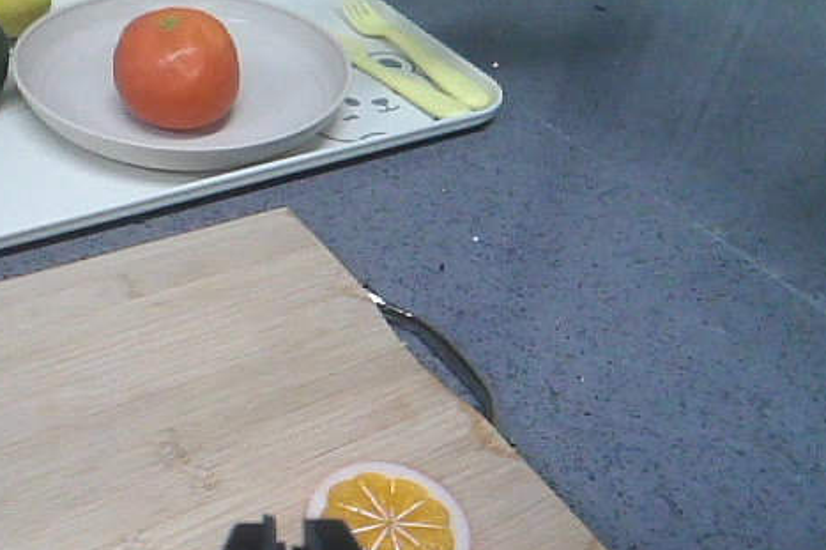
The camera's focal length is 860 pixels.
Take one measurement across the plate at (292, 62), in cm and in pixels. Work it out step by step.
Actual size ≈ 19.5 cm
Opposite edges: (16, 81), (349, 81)
Size in the image = 349 - 16 = 333 px
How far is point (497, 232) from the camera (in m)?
0.470
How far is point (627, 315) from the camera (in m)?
0.429
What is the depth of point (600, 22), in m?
0.670
